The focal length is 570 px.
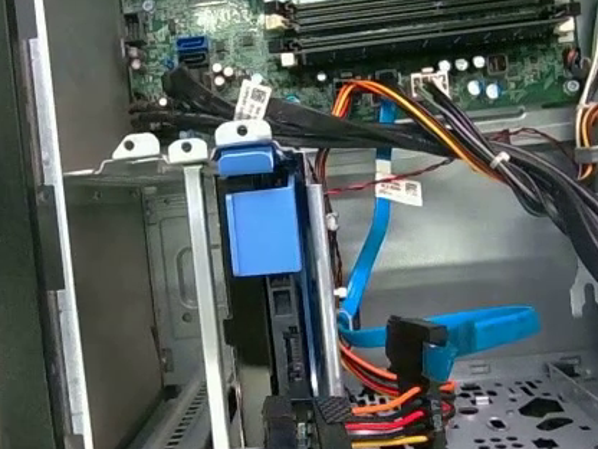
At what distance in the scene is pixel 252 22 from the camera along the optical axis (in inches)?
12.36

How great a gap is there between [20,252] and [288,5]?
0.659ft

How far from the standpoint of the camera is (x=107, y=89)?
0.270m

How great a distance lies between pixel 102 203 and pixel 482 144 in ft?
0.577

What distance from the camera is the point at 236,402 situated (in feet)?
0.623

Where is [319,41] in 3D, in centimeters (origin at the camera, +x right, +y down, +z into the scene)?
(1.1, -9.9, 30.7)

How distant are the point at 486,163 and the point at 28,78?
0.191 meters

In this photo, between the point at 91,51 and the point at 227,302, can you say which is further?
the point at 91,51

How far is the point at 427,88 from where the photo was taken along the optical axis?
284 millimetres

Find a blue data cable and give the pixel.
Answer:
(457, 325)

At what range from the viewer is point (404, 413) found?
186mm

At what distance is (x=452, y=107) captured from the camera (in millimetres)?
268

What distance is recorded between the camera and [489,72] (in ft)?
1.002

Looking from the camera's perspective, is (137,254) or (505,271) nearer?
(137,254)

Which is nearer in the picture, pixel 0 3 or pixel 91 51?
pixel 0 3

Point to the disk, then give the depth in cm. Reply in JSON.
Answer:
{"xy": [291, 348], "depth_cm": 18.6}

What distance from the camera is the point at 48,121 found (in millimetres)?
168

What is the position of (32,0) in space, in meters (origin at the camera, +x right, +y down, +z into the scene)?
(-0.081, -0.068, 0.166)

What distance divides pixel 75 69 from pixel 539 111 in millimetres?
242
